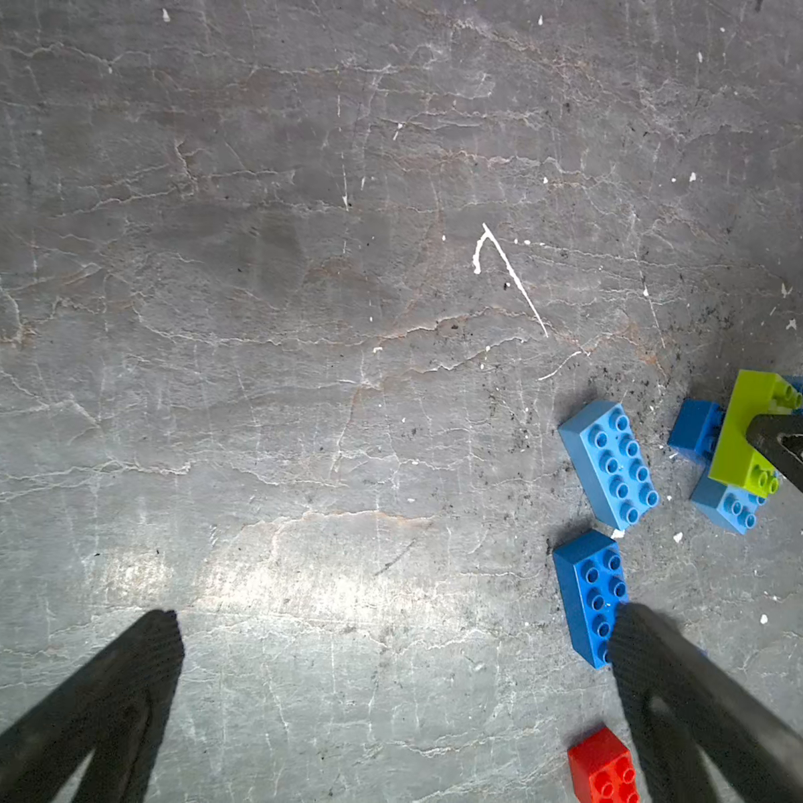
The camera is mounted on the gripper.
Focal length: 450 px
Query: Measure the sideways offset of the lime-green long lego brick @ (764, 394) from the jaws. Answer in centimeters. A rough figure will do. Use signs: + is right.
Result: +21
Query: What is the current distance between the fingertips and the small blue brick @ (603, 450)? Answer in centimeters. A rough figure will do.
Result: 19
Query: How far is the blue square studded brick @ (724, 503) laterally from where the fingertips are? Answer in centimeters. A rough figure will do. Count right as positive.
Result: +21
Query: Still short of the lime-green long lego brick @ (764, 394) after the jaws advance 30 centimetres straight ahead?
Result: no
